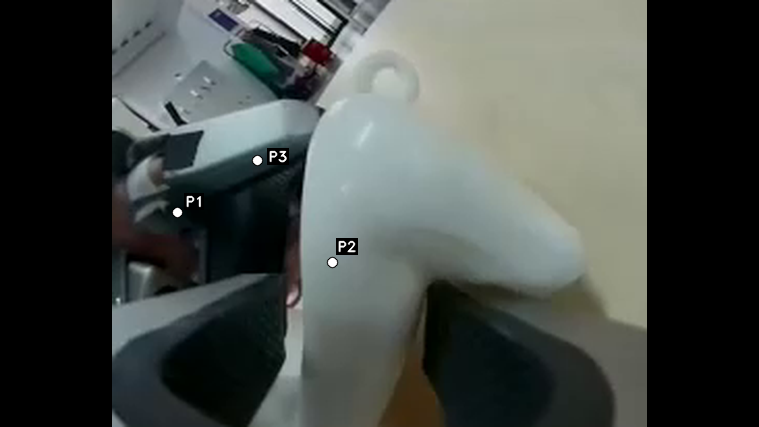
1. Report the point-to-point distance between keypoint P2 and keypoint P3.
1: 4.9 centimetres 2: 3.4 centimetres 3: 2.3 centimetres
1
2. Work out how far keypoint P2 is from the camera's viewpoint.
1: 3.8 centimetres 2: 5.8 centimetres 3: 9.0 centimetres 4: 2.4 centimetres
3
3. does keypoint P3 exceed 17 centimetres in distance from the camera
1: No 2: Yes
1
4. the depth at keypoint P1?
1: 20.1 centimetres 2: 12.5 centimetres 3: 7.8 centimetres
2
